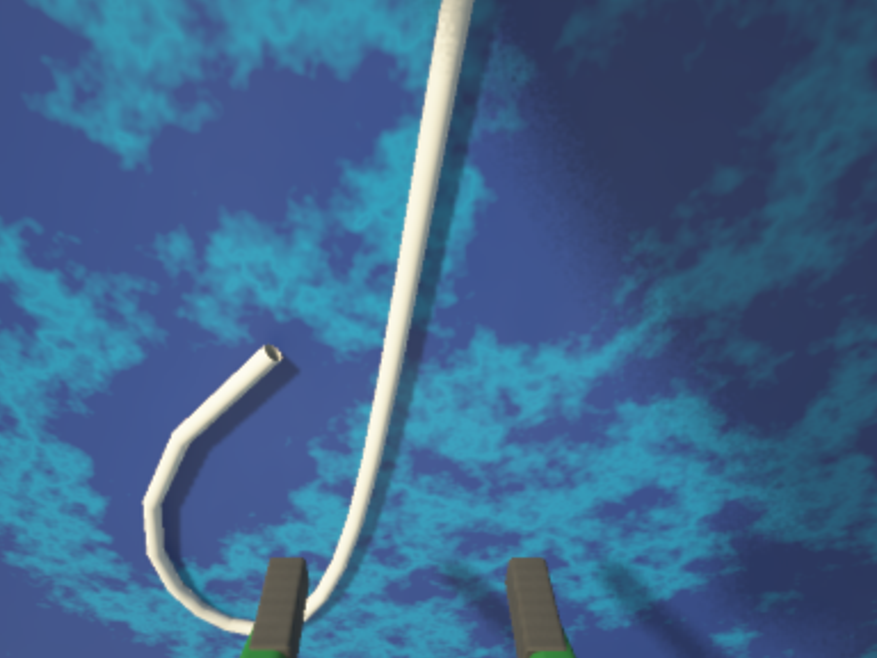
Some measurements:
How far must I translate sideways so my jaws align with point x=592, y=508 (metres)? Close to 0.06 metres right.
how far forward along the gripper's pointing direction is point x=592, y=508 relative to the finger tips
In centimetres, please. That'd be 4 centimetres.
